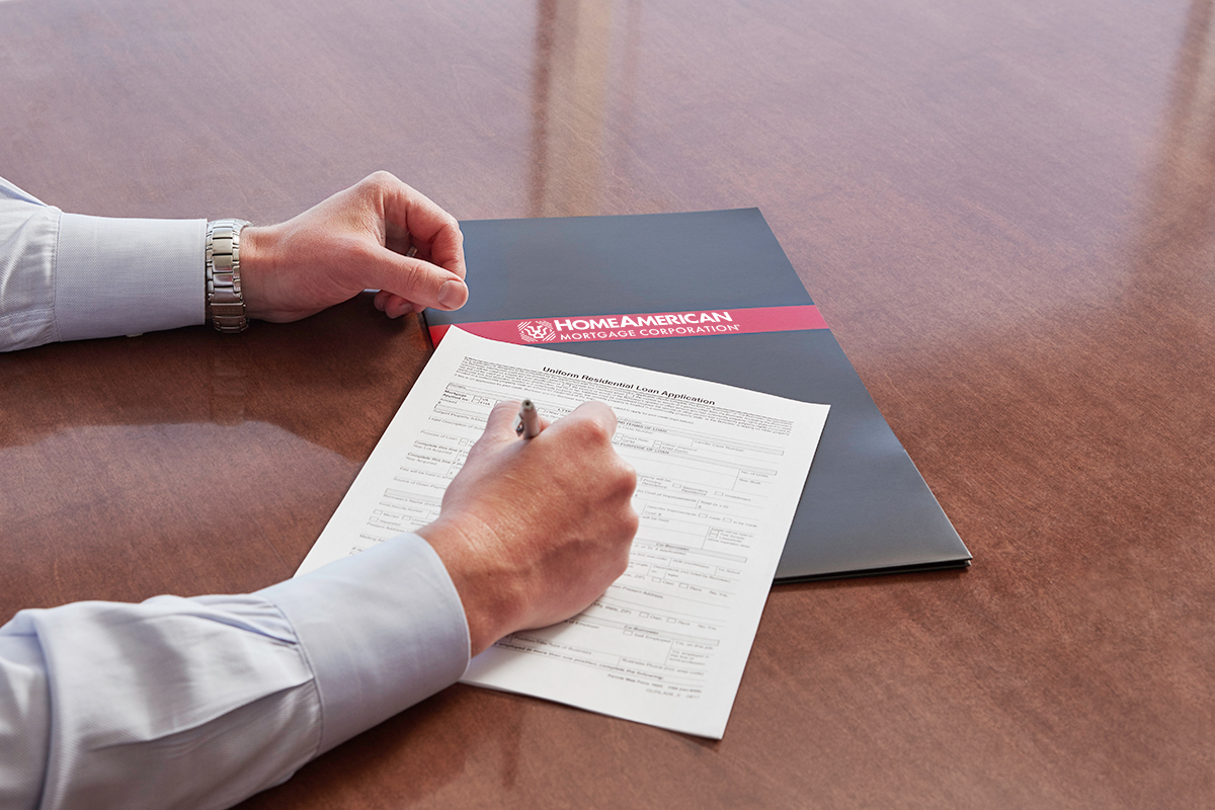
The estimated distance from the silver wristwatch @ (225,275) to the white paper form @ (676,540) is 30 cm.
The camera is separated from the silver wristwatch by 83 cm.
The scene depth at the presentation folder is 85 cm.
The distance between the lens and the spot at pixel (877,350) is 85 cm.
Weighing the spot at pixel (298,385) against the spot at pixel (938,654) for camera distance, the nearer is the spot at pixel (938,654).
